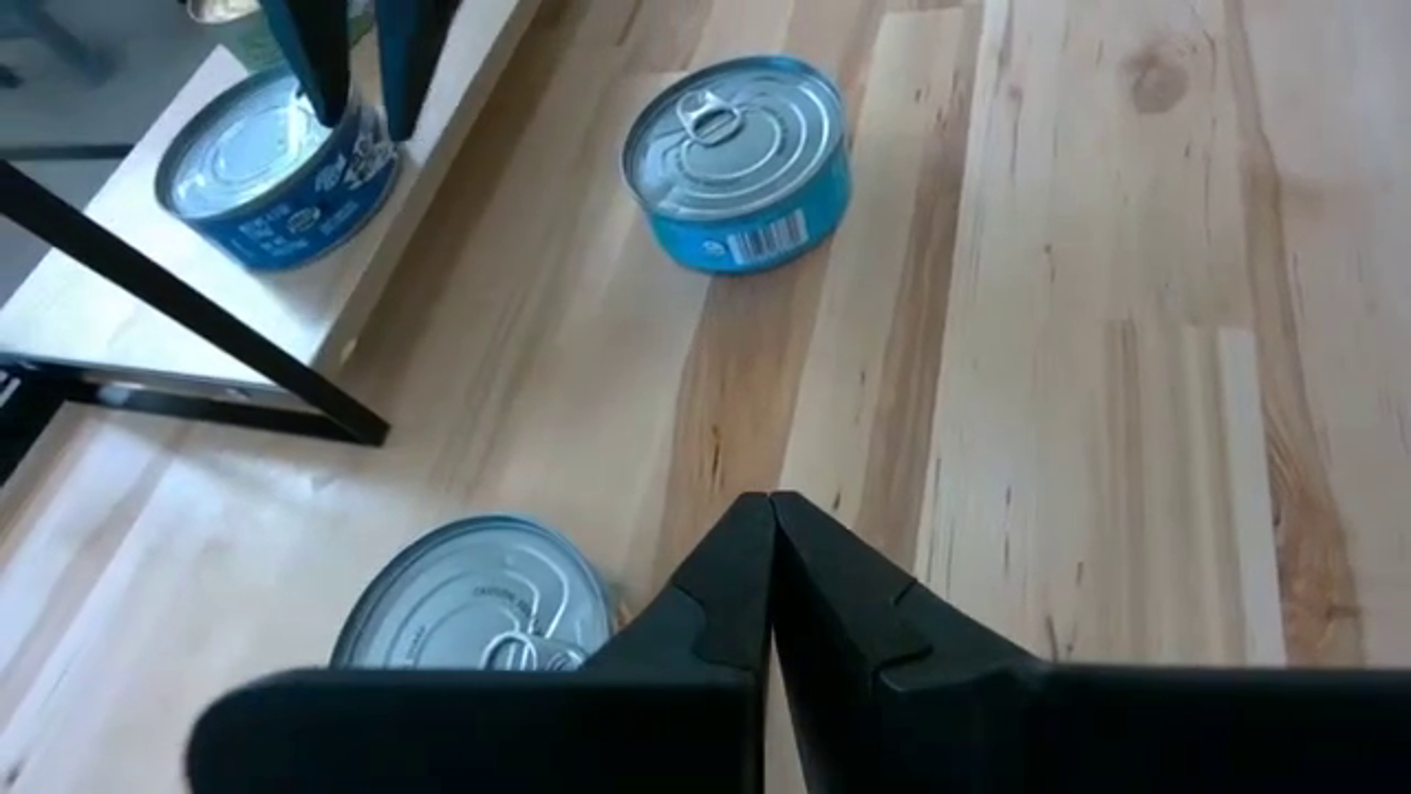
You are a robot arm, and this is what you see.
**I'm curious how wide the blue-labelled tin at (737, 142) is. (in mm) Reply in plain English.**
Somewhere near 79 mm.

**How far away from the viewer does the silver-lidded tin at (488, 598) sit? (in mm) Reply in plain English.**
Looks like 201 mm.

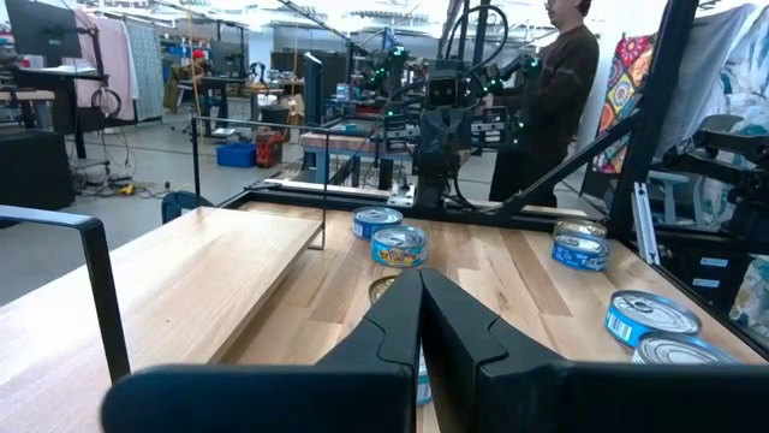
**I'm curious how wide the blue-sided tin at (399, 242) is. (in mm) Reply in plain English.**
Somewhere near 80 mm.

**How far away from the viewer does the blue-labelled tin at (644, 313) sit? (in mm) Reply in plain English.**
Looks like 418 mm.

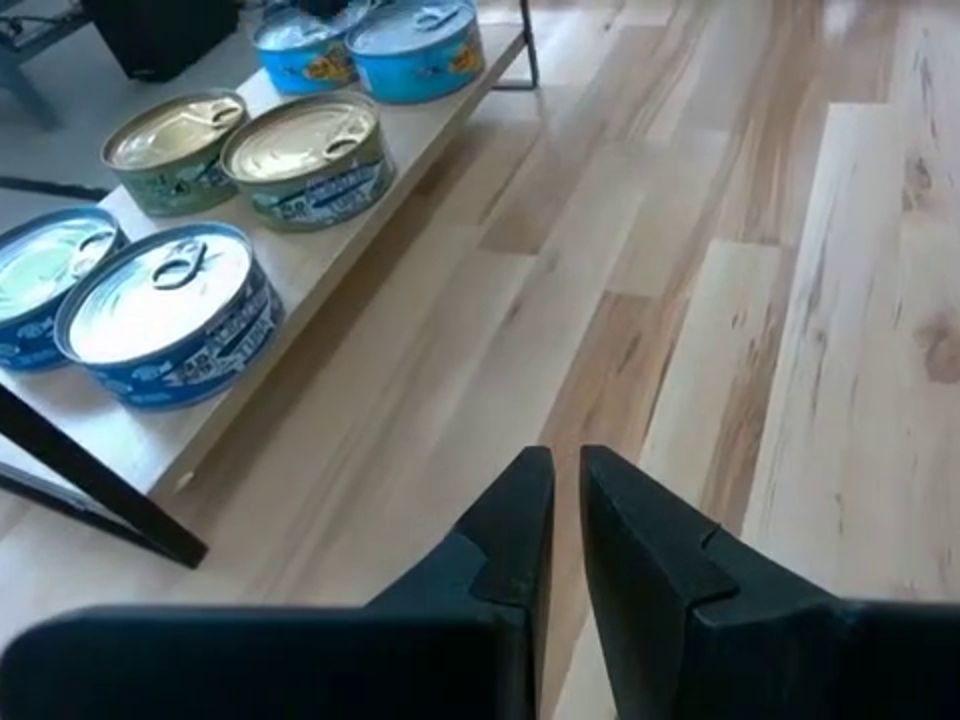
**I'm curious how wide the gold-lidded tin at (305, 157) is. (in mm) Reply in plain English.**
Somewhere near 76 mm.

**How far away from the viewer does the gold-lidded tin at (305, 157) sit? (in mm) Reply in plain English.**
Looks like 328 mm.

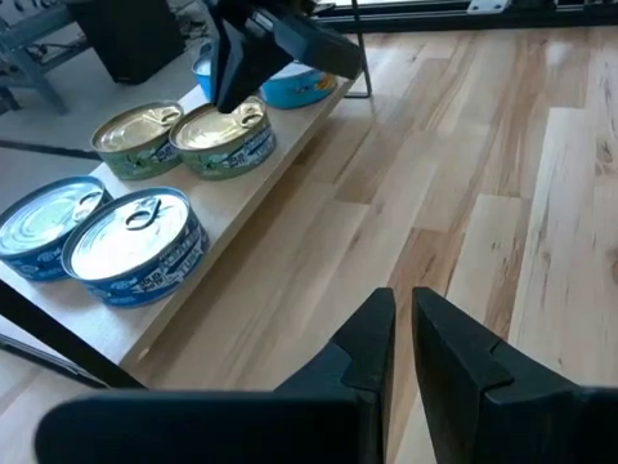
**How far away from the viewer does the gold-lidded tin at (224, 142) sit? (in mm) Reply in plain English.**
Looks like 333 mm.

